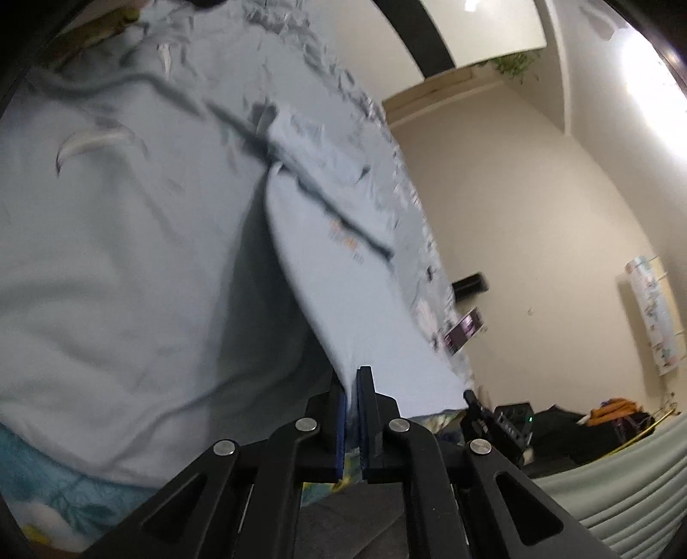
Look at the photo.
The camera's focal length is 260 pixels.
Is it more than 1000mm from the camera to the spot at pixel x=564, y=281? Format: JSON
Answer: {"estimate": true}
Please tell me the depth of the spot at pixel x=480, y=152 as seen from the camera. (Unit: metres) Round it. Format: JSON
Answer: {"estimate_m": 2.17}
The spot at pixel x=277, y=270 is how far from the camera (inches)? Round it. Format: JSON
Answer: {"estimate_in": 10}
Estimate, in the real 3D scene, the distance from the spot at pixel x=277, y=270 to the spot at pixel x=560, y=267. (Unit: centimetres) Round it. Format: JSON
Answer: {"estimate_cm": 223}
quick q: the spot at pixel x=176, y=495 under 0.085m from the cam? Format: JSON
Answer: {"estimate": true}
